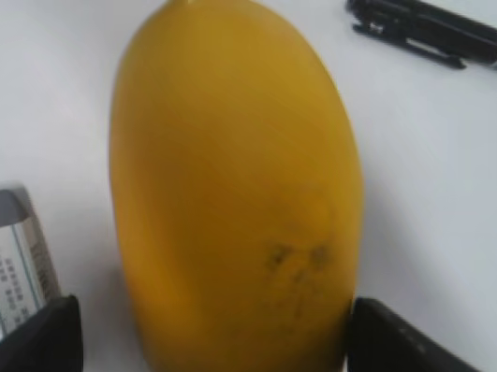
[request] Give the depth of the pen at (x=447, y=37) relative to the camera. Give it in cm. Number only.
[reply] 13.9
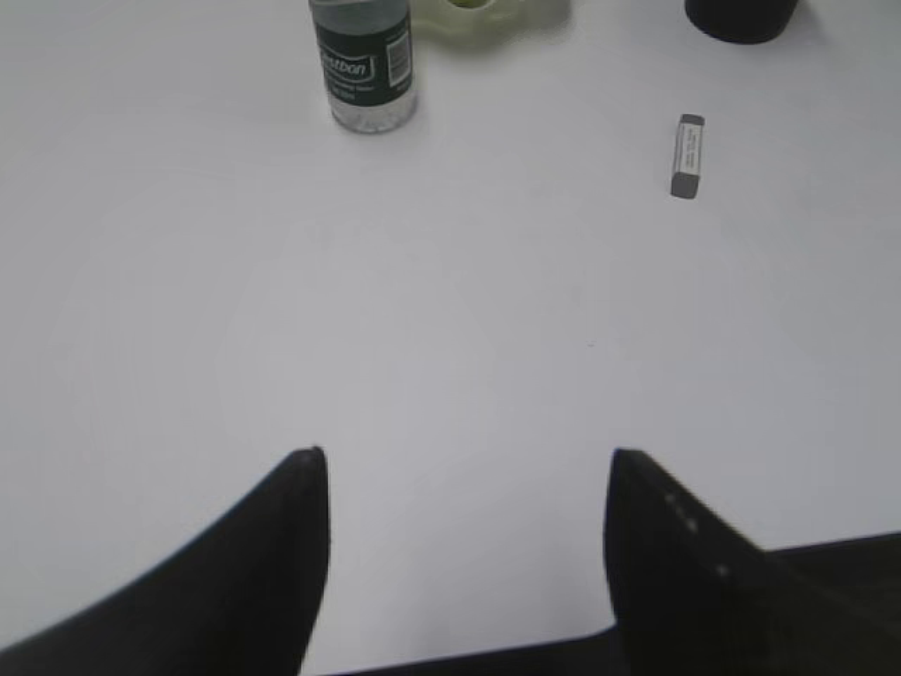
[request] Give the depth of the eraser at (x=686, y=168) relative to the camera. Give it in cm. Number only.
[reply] 43.6
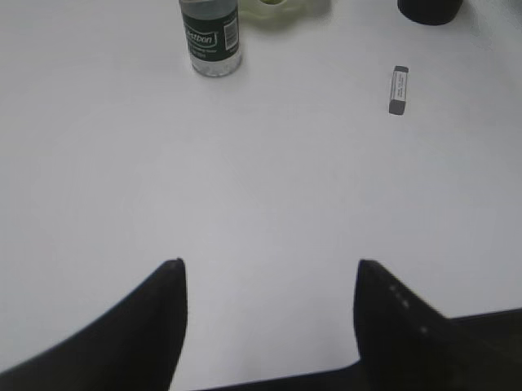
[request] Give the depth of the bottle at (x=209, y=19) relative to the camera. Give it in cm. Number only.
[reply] 39.7
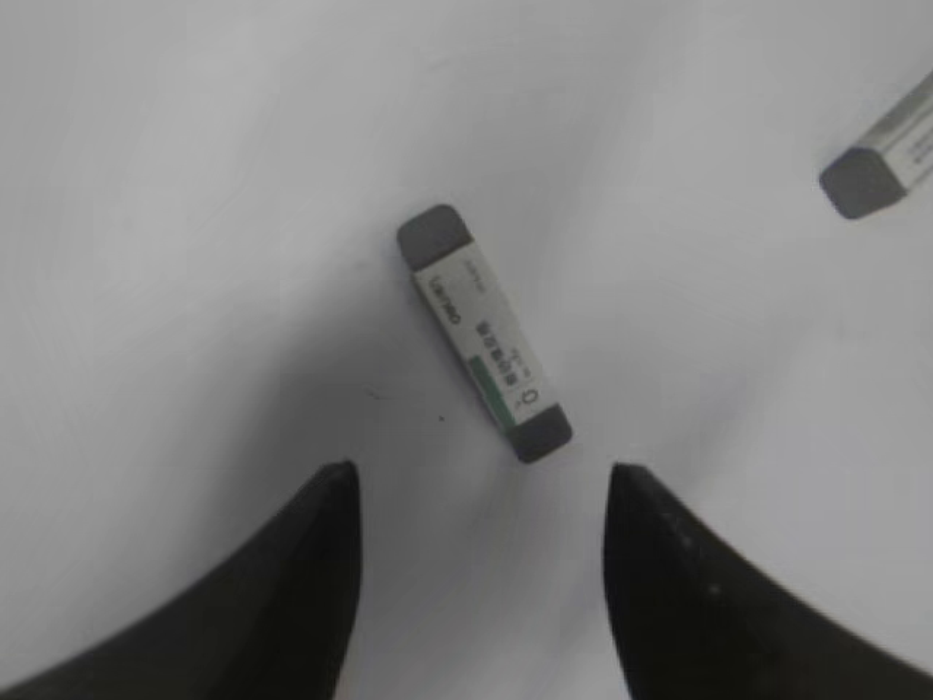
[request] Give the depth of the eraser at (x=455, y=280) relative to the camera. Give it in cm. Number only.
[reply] 16.3
